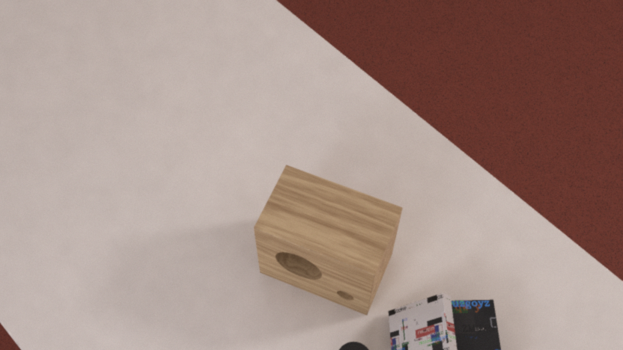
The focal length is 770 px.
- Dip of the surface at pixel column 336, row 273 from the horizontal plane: 90 deg
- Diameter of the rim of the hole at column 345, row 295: 2 cm
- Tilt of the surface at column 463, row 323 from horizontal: 0 deg
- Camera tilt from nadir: 30 deg
